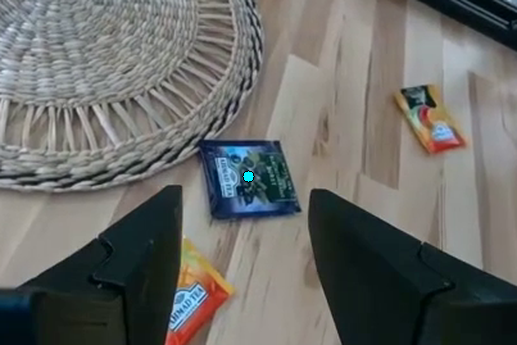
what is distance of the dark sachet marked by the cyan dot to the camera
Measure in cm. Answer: about 32.6cm
